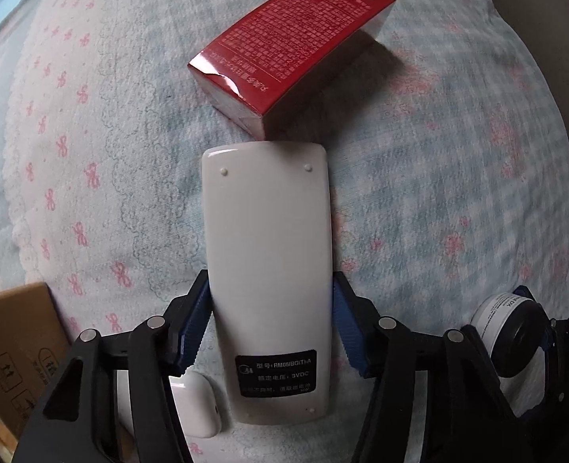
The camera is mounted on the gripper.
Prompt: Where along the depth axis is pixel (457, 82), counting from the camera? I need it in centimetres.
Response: 11.3 centimetres

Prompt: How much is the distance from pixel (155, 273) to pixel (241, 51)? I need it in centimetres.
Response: 11.7 centimetres

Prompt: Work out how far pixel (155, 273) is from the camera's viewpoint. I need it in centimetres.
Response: 11.9 centimetres

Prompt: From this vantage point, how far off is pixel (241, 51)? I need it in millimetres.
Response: 77 millimetres

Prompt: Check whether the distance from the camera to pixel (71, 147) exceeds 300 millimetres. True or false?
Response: False

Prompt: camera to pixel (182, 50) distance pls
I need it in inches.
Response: 4.2 inches

